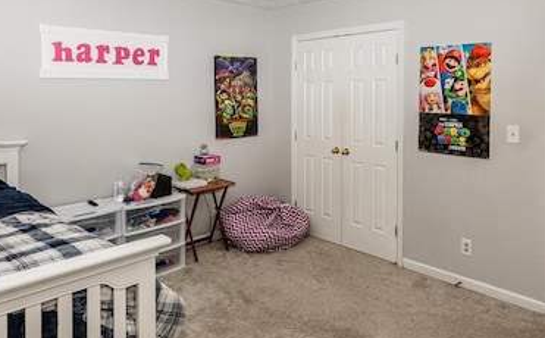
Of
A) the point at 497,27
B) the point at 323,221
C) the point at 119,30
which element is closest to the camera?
the point at 497,27

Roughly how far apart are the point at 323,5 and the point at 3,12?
2536 mm

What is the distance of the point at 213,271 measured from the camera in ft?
11.8

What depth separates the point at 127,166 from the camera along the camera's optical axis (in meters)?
3.65

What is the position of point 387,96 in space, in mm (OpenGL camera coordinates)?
(954, 612, -3547)

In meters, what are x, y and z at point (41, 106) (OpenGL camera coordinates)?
(-1.66, 0.46, -3.16)

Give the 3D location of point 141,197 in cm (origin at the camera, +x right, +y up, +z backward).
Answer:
(-101, -21, -346)

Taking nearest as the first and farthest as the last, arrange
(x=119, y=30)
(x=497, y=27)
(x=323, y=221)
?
(x=497, y=27) → (x=119, y=30) → (x=323, y=221)

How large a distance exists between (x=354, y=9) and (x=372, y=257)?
7.07 ft

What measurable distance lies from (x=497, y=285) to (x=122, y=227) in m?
2.70

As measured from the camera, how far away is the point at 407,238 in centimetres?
358

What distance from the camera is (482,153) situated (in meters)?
3.01

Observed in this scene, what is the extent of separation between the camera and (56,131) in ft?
10.7

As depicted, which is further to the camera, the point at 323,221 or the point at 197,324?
the point at 323,221

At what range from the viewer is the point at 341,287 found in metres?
3.29

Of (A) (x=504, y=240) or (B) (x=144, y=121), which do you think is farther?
(B) (x=144, y=121)

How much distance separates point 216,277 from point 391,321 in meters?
1.35

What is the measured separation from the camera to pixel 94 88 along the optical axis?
133 inches

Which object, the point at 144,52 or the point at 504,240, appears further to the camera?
the point at 144,52

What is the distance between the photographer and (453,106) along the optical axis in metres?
3.10

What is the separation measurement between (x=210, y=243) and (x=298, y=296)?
129 centimetres

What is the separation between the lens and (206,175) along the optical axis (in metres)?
4.04

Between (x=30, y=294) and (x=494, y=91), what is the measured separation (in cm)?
285
